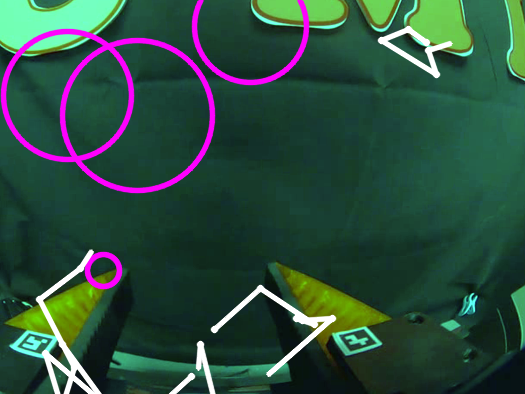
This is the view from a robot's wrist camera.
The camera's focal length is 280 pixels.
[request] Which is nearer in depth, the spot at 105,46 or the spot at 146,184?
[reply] spot at 105,46
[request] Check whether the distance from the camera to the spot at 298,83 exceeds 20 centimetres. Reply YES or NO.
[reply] YES
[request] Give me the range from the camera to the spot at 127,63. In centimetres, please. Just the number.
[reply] 28
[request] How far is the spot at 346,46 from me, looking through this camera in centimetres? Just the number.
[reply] 30
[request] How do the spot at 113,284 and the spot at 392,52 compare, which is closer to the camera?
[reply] spot at 113,284
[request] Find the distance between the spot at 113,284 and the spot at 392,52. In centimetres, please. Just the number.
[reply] 43
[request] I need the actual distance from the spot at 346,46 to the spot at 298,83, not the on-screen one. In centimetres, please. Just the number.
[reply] 9
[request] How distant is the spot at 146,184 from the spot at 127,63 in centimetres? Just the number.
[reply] 21
